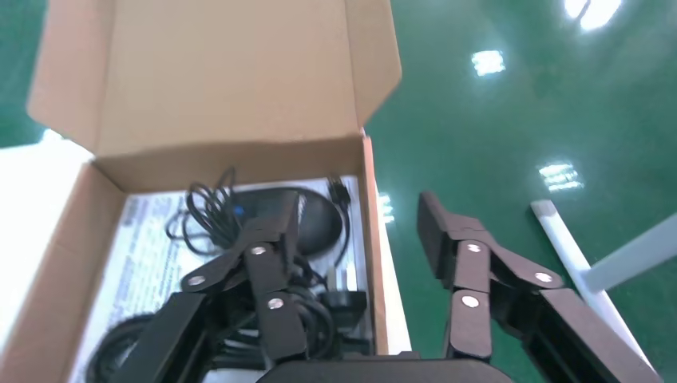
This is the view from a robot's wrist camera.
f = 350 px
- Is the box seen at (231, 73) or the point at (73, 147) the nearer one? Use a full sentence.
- Comparing the box seen at (231, 73) with the point at (73, 147), the nearer to the camera is the box seen at (231, 73).
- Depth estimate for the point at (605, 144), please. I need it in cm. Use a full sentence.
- From the viewpoint of this photo, the point at (605, 144) is 116 centimetres away.
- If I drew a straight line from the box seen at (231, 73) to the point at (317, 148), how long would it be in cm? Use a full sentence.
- The actual distance between the box seen at (231, 73) and the point at (317, 148) is close to 10 centimetres.
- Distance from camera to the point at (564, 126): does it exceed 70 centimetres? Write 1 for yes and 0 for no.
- 1
